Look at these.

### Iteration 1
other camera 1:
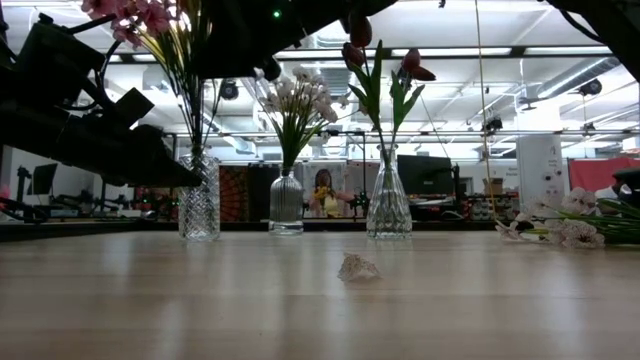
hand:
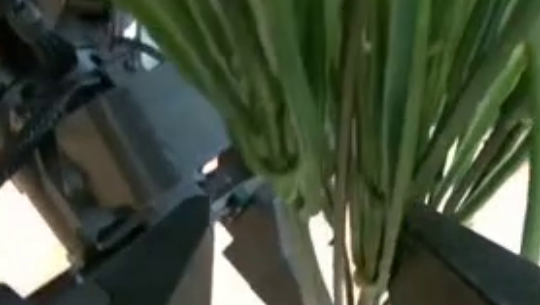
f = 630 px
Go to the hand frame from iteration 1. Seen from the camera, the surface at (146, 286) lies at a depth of 73mm.

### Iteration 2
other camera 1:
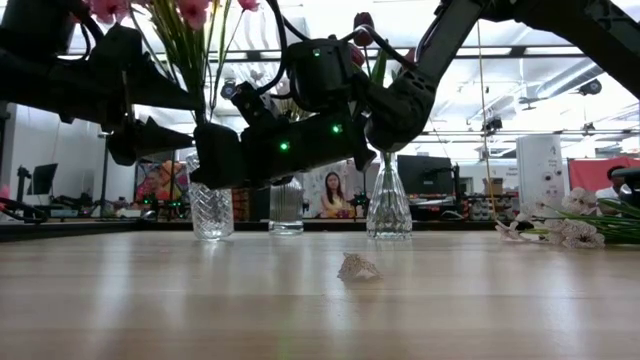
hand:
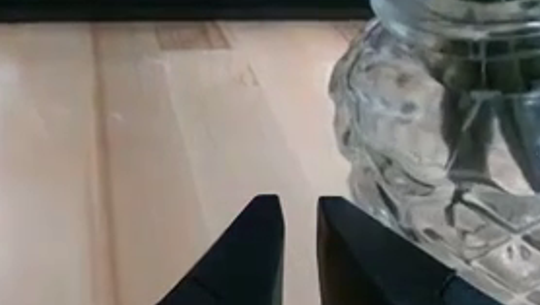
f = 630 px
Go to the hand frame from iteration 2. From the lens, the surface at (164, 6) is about 348mm away.
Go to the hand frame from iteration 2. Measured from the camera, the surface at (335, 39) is 359mm away.
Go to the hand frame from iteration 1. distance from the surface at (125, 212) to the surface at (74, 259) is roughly 30mm
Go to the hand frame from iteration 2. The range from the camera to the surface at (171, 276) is 203mm.
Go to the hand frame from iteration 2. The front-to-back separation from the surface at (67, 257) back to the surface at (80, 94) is 78mm.
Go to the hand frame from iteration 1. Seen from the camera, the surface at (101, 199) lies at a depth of 193mm.
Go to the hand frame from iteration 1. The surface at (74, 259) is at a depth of 221mm.
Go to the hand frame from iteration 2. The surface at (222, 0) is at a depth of 358mm.
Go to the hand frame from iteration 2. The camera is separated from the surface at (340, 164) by 264mm.
